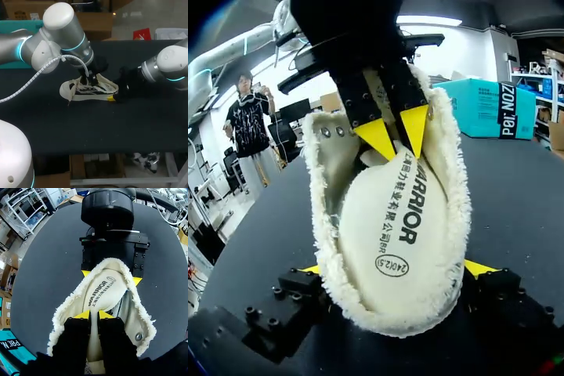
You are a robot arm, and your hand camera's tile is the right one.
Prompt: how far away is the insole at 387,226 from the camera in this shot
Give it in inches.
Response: 3.1 in.

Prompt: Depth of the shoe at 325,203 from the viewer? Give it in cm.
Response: 9.0 cm.

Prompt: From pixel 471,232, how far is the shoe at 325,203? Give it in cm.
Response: 11.6 cm.

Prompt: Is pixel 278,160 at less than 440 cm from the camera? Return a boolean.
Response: True

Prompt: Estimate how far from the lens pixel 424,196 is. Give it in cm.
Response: 8.6 cm.

